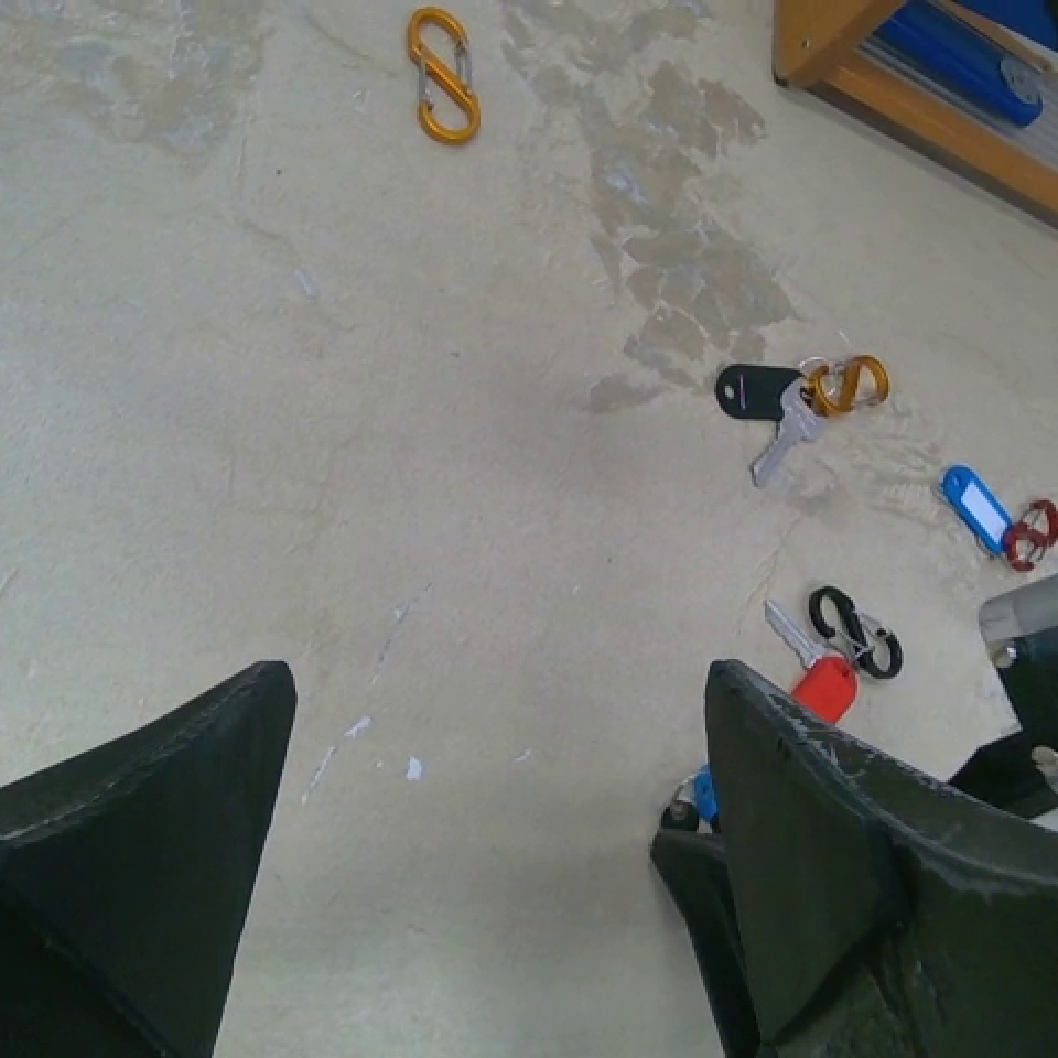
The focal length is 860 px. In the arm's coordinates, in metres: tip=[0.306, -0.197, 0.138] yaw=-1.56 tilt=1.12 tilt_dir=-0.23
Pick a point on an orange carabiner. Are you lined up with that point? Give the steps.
Orange carabiner: at (457, 82)
Going straight down, the gripper lands at: (330, 703)
Offset right in the picture ≈ 0.030 m
Offset up in the picture ≈ 0.219 m
Picture right, in the arm's axes = (cos(yaw), sin(yaw)) = (cos(-1.56), sin(-1.56)) = (0.011, -1.000)
Picture up, in the arm's axes = (-sin(yaw), cos(yaw)) = (1.000, 0.011)
Move = offset right × picture right + offset up × picture up = 0.030 × (0.011, -1.000) + 0.219 × (1.000, 0.011) = (0.219, -0.028) m
Goal = tip + move = (0.306, -0.197) + (0.219, -0.028) = (0.525, -0.225) m
Length of the move = √(0.219² + (-0.028)²) = 0.221 m
Lined up (within 0.02 m)? 0.221 ≥ 0.02, so no
